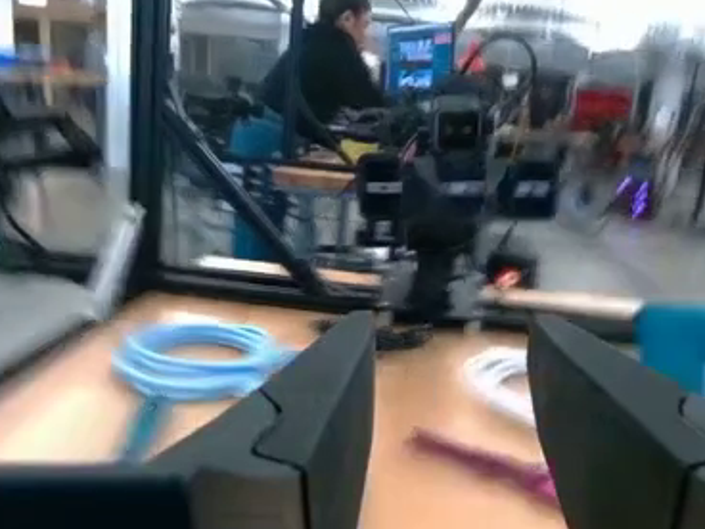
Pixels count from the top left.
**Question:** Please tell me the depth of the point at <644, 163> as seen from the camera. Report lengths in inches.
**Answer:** 184.1 in

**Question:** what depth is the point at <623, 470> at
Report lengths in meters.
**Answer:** 0.071 m

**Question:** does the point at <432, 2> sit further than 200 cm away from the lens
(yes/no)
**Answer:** yes

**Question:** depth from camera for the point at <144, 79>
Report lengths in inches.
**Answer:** 29.3 in

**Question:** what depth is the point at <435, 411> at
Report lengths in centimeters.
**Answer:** 55.7 cm

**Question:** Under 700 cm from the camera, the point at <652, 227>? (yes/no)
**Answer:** yes

